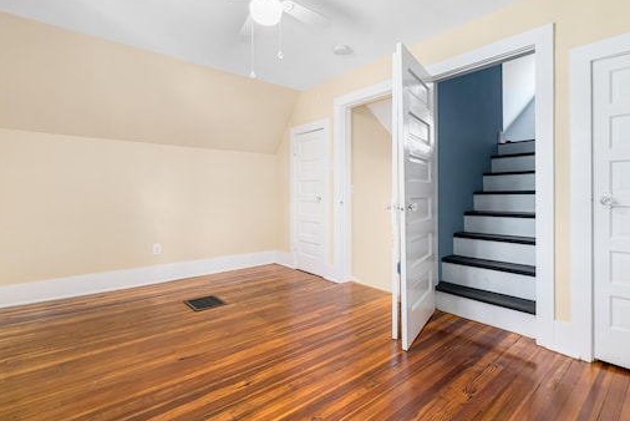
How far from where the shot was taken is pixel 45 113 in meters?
3.12

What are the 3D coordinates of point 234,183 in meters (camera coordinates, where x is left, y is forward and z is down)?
(1.07, 4.45, -0.38)

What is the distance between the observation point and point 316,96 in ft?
13.0

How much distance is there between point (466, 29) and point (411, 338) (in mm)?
2342

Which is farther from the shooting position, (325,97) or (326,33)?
(325,97)

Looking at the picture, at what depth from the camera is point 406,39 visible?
2704 millimetres

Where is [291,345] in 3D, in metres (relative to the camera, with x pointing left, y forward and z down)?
(0.14, 2.26, 0.90)

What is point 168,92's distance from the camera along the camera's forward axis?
137 inches

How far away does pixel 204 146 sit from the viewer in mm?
4149

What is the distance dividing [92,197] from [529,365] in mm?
4060

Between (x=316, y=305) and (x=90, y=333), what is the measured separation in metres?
1.73

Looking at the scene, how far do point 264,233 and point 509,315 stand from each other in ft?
10.6

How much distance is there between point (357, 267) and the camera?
3802 millimetres

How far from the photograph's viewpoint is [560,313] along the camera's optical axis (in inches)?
79.6

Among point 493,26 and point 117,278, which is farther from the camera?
point 117,278

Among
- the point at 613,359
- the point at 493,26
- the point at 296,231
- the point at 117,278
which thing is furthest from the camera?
the point at 296,231

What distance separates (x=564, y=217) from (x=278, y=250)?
3.56 metres

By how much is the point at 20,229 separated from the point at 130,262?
97 centimetres

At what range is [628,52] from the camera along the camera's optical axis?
1674 mm

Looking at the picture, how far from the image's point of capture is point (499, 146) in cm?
382

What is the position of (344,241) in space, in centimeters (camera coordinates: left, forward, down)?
(-35, 370, 34)

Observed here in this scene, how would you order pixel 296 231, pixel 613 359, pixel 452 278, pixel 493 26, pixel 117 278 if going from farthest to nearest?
pixel 296 231, pixel 117 278, pixel 452 278, pixel 493 26, pixel 613 359

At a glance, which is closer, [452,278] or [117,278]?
[452,278]
